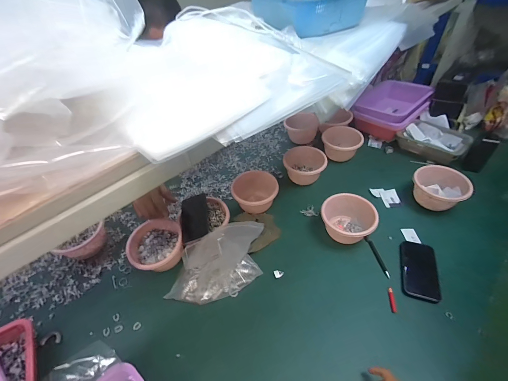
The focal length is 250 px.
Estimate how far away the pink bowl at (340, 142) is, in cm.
95.0
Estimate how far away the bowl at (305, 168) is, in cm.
93.1
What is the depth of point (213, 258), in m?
0.578
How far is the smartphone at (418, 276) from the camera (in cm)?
67.0
